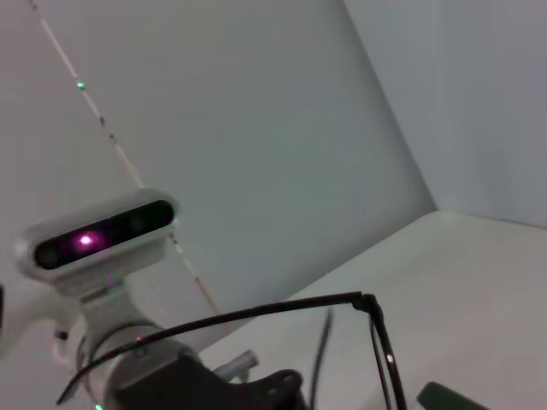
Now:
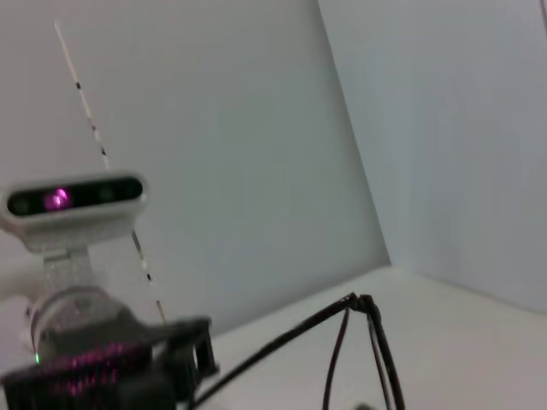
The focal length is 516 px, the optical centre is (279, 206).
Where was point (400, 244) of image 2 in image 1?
[447, 187]
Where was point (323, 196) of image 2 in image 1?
[356, 149]
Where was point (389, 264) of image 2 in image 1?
[434, 209]
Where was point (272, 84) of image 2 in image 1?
[282, 38]
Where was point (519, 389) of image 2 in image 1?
out of view
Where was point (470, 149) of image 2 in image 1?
[515, 73]
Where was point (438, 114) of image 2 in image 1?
[473, 38]
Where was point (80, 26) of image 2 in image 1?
[68, 13]
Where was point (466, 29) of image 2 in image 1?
out of view
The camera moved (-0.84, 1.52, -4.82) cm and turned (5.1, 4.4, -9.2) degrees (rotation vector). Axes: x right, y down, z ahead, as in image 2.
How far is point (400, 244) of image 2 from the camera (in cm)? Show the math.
In image 1: (447, 187)
Lens distortion: small
With the camera's turn undone = (447, 187) rotated by (-5.1, -4.4, 9.2) degrees = (402, 256)
Parallax in y = 256 - 244 = 12 px
Pixels from centre = 256 - 206 = 50 px
Depth = (focal length * move down - pixels from centre * move ahead) / parallax = (516 * 1.52 - 50 * (-4.82)) / 12 = (784.32 - (-241)) / 12 = 1025.32 / 12 = 85.4 cm
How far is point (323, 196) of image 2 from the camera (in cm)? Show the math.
In image 1: (356, 149)
Lens distortion: small
With the camera's turn undone = (356, 149) rotated by (-5.1, -4.4, 9.2) degrees = (320, 205)
Parallax in y = 205 - 196 = 9 px, too small to triangulate
Estimated depth ~ 85.1 cm
